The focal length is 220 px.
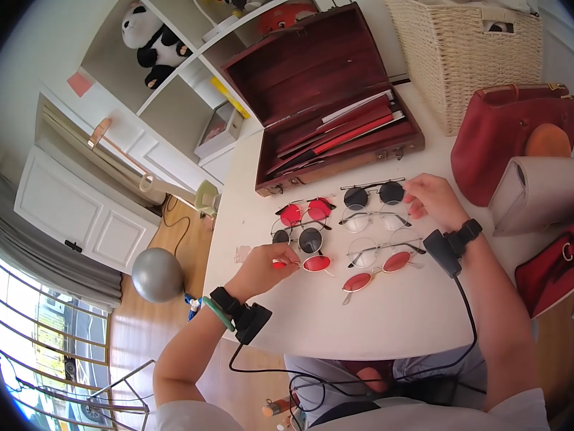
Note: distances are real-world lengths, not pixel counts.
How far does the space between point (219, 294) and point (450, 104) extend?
0.520 m

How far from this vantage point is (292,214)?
1.520 feet

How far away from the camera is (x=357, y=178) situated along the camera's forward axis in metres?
0.418

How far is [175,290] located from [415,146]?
172.7 centimetres

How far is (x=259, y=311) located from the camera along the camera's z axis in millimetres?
306

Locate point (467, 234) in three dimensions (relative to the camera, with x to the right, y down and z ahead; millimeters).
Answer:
(237, 26, 221)

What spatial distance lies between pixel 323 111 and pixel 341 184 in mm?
220

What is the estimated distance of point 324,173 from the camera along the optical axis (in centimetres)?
42.5

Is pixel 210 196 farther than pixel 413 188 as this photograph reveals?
Yes

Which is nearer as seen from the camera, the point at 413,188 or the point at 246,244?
the point at 413,188

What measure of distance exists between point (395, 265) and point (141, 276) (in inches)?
64.72

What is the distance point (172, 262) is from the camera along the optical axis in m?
1.482

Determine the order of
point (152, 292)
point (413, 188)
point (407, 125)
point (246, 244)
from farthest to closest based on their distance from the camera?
point (152, 292), point (246, 244), point (407, 125), point (413, 188)

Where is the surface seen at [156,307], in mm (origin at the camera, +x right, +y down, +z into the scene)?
(-1308, 912, 1785)

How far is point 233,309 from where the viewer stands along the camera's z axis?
0.978 feet

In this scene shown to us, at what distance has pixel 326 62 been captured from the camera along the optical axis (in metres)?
0.488

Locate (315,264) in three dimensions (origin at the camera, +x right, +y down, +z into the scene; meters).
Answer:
(0.051, 0.088, 0.385)

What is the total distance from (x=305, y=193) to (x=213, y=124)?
0.620 meters

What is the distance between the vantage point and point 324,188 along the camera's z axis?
1.498ft

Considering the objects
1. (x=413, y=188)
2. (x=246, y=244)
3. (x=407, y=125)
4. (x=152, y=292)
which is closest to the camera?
(x=413, y=188)

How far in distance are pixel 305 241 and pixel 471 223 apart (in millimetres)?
299

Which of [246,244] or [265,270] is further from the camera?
[246,244]

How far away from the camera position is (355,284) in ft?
1.093
